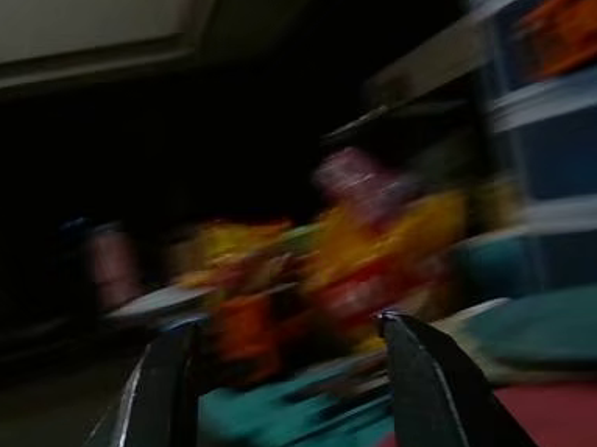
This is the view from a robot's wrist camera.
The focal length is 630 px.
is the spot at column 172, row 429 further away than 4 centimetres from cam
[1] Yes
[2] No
[1]
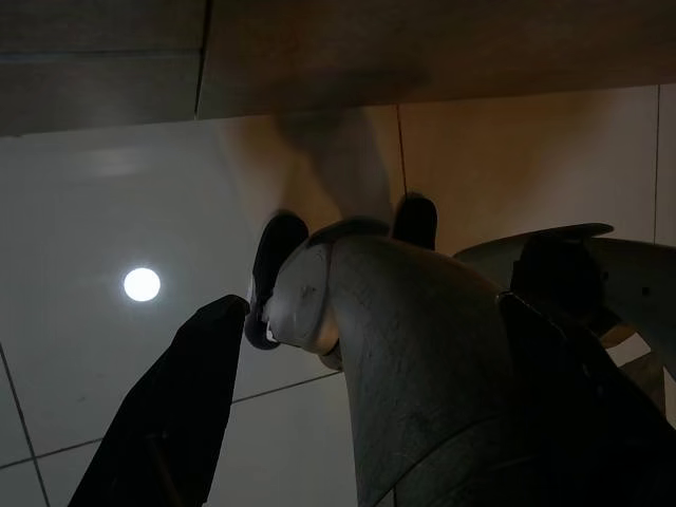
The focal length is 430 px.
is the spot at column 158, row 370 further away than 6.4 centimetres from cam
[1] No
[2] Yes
[2]
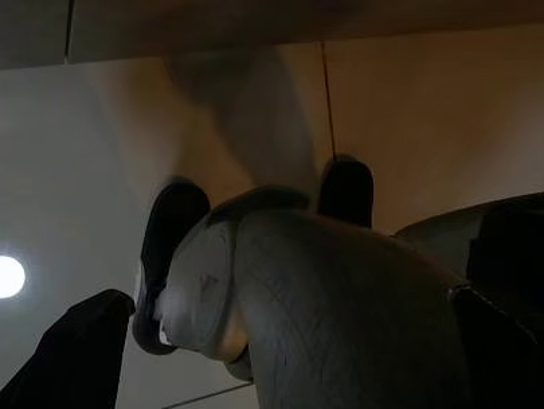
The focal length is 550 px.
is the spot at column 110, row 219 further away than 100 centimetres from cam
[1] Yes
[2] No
[2]
